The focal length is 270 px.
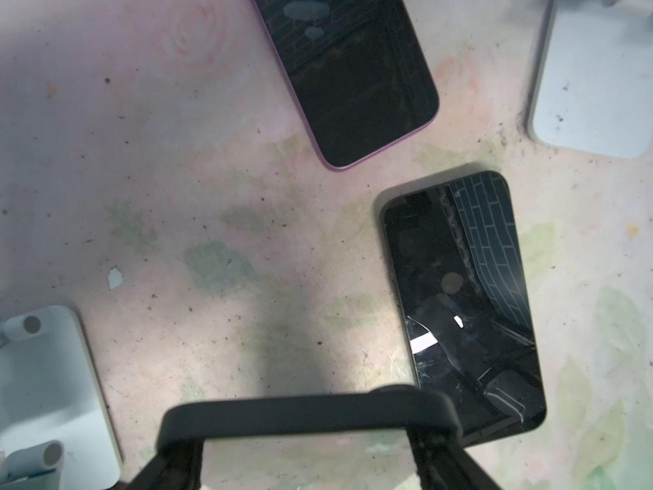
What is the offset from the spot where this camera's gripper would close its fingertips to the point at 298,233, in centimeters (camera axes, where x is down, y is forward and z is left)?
(-6.4, 7.4, 1.0)

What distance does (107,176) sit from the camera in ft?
0.515

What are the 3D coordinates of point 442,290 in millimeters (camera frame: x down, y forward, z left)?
(26, 165, -67)

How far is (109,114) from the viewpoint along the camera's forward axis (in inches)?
6.18

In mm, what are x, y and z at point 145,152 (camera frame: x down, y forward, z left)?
(-50, 158, 107)

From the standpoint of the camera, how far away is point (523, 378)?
0.553 ft

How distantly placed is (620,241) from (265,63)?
23.1 centimetres

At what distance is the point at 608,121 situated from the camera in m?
0.172

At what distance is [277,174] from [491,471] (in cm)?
22.1

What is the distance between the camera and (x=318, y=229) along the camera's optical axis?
0.165 m

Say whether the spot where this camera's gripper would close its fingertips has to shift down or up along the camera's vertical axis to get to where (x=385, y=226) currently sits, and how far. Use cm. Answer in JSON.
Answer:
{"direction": "up", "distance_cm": 6.7}

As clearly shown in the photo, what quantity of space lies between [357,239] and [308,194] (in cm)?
3.8

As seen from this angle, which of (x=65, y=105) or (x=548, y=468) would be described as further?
(x=548, y=468)

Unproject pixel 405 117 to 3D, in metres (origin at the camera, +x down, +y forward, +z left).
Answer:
(-0.064, 0.160, -0.042)

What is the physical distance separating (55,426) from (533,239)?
0.311m

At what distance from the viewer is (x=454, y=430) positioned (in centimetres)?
5.8

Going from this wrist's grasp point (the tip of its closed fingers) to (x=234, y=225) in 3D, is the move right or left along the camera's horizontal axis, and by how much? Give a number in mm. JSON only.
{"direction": "left", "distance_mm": 48}

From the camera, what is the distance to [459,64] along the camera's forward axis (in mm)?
170

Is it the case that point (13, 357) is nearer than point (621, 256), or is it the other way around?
point (13, 357)

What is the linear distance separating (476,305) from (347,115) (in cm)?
12.6

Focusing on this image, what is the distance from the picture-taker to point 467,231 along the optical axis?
0.538 feet

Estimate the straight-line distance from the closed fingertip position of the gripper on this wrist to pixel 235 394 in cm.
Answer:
9.2

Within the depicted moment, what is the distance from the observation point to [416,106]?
0.527ft

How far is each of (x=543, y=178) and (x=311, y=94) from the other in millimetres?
143

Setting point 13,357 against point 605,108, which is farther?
point 605,108
